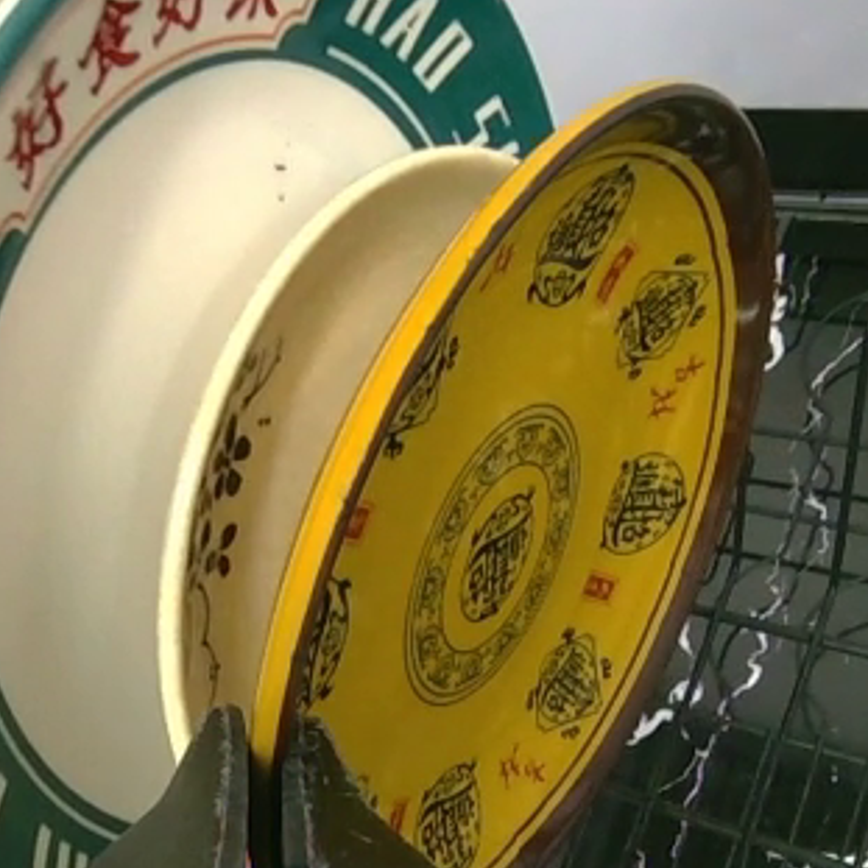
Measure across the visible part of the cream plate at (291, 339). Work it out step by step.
Physical size: about 9.9 cm
Edge pixels: (159, 688), (419, 150)
Size in the image = sqrt((419 - 159)^2 + (688 - 150)^2) = 598 px
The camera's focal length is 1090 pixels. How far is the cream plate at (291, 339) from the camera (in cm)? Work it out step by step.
Distance = focal length * physical size / size in the image = 1090 * 9.9 / 598 = 18.0 cm
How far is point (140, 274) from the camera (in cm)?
17.3
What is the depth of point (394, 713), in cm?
19.4
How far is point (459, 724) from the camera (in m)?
0.211
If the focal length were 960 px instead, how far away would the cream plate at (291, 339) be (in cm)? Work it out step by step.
Distance = focal length * physical size / size in the image = 960 * 9.9 / 598 = 15.9 cm
